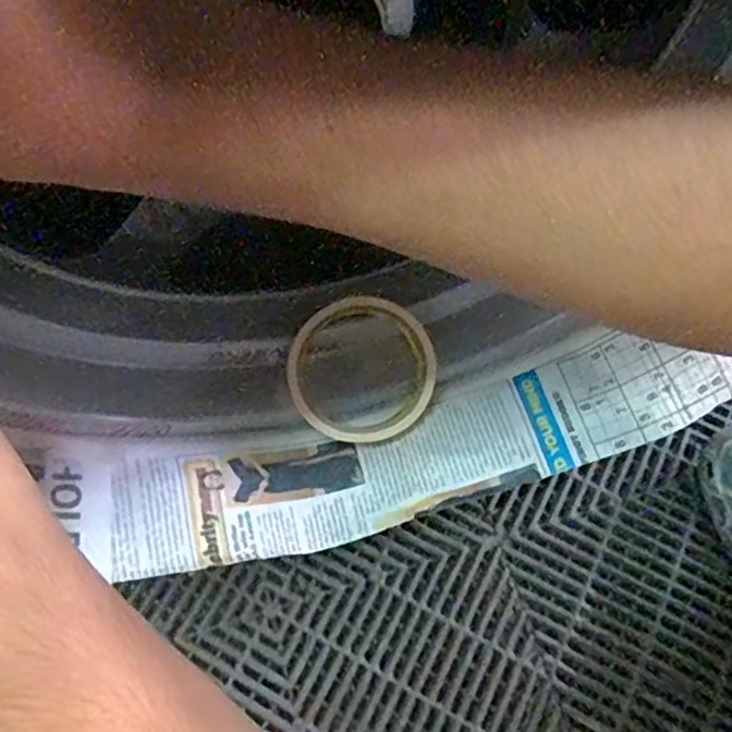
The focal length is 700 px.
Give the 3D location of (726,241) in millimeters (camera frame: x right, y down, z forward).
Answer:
(97, -33, 187)

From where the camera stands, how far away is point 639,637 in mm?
567

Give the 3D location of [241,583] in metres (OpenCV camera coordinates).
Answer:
(-0.106, 0.184, 0.589)

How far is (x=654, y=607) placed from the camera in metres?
0.576

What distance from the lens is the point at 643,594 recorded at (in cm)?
58.1

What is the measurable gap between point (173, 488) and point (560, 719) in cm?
35.7

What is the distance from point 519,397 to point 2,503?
0.335 m

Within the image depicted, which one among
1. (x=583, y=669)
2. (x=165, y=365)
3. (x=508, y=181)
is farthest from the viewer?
(x=583, y=669)

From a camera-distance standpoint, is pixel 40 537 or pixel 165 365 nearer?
pixel 40 537

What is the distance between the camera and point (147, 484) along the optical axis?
415 mm

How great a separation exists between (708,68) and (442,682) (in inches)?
18.42

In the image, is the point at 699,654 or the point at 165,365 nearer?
the point at 165,365

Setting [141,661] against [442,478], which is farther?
[442,478]

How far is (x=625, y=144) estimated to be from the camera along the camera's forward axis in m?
0.181

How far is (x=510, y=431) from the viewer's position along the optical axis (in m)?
0.449

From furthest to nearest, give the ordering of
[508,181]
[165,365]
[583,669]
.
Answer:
1. [583,669]
2. [165,365]
3. [508,181]

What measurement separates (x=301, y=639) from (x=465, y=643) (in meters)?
0.135

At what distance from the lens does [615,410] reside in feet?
1.437

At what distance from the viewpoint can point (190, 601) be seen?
0.584 metres

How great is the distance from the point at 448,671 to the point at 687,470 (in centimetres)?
27.4

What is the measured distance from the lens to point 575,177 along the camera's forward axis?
0.181 meters

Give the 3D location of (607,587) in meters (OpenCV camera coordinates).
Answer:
(0.203, 0.186, 0.585)

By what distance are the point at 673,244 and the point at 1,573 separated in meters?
0.195
